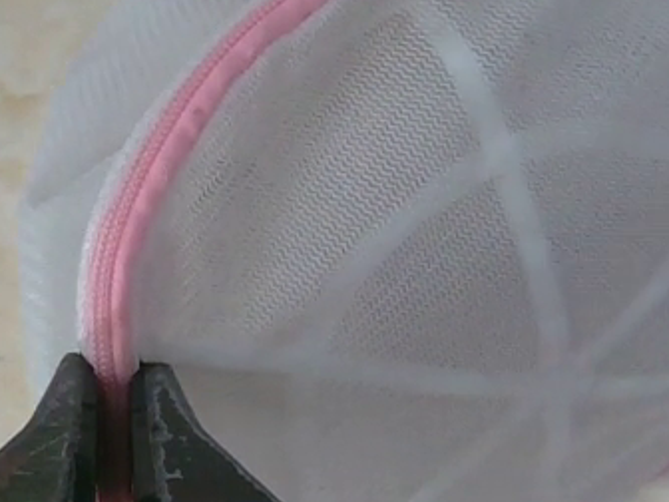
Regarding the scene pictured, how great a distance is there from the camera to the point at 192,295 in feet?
0.44

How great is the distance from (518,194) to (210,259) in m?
0.06

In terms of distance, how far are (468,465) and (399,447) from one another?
18mm

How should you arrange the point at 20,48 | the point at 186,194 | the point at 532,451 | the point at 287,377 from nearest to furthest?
the point at 186,194, the point at 287,377, the point at 532,451, the point at 20,48

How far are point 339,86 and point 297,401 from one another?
0.178ft

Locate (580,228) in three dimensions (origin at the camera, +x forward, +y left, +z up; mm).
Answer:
(166, -42, 4)

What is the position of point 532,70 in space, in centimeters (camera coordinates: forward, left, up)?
(15.1, -3.1, 3.0)

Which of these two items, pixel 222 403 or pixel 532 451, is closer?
pixel 222 403

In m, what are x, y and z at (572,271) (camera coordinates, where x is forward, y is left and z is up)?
(0.168, -0.041, -0.004)

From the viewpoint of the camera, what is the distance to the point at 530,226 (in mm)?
160

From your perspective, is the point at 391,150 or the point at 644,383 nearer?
the point at 391,150

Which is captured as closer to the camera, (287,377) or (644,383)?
(287,377)

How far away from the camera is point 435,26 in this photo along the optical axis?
14.0cm

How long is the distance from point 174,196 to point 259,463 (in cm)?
5.5

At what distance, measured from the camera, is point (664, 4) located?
0.527 feet

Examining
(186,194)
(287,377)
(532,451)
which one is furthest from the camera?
(532,451)

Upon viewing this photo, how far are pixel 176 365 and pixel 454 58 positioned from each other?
0.217ft

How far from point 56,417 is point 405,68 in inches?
3.01

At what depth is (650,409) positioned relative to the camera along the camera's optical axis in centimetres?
19.3

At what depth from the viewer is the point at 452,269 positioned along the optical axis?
0.16 metres

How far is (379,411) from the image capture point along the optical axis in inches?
6.32

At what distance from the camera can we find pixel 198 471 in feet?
0.30

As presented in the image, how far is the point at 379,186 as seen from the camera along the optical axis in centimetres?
14.5
